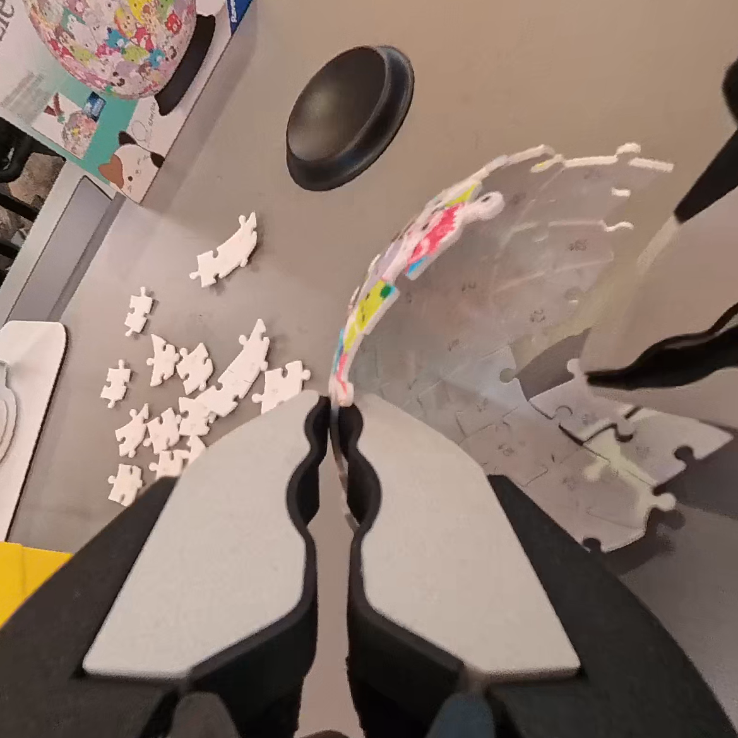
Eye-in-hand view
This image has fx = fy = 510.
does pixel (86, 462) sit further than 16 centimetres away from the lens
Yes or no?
Yes

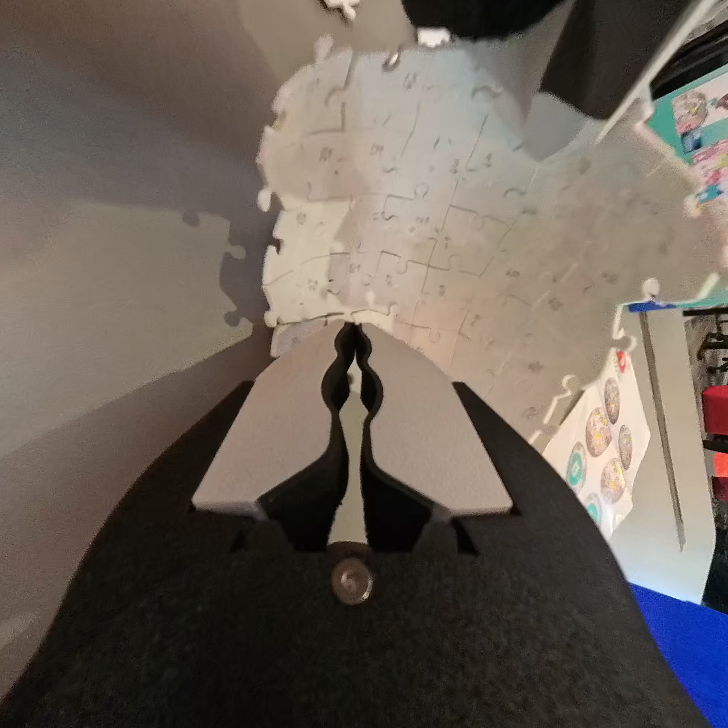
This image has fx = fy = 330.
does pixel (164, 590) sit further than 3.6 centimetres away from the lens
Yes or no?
Yes

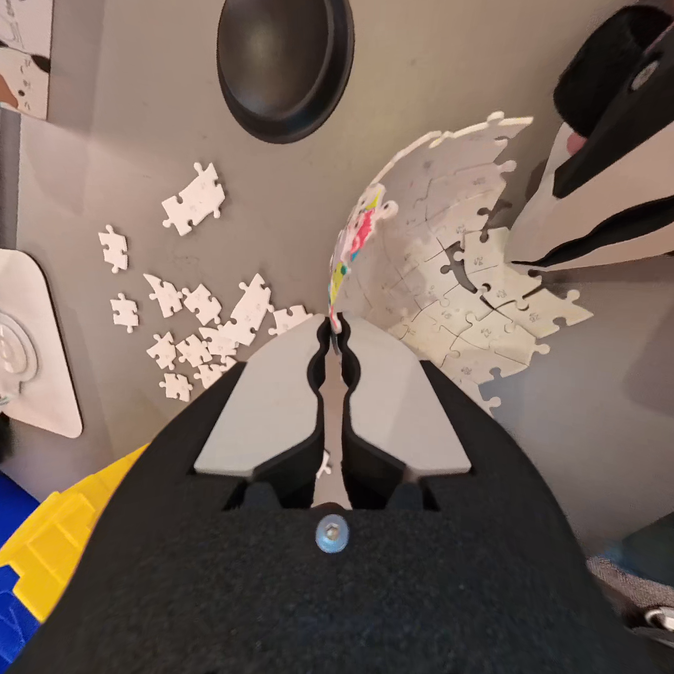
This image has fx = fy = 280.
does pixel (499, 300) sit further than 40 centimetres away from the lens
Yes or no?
No

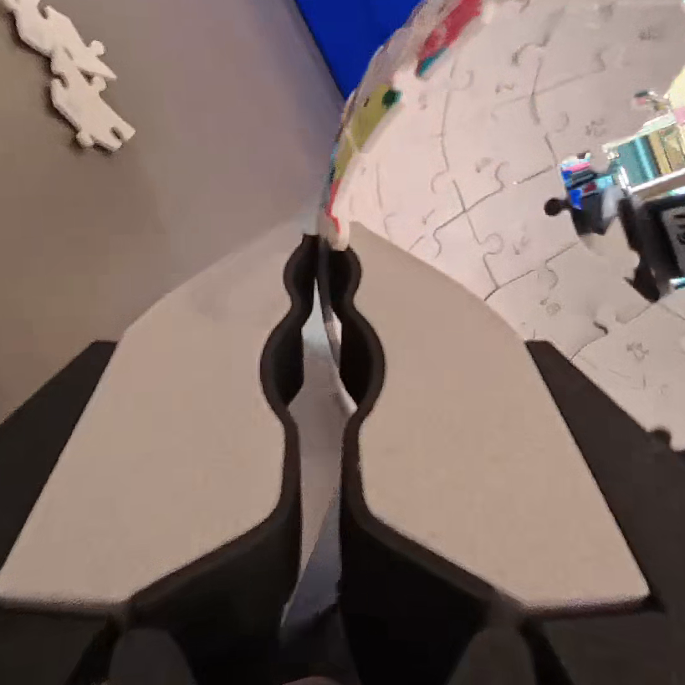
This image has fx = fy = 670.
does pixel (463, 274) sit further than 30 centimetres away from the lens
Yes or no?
No

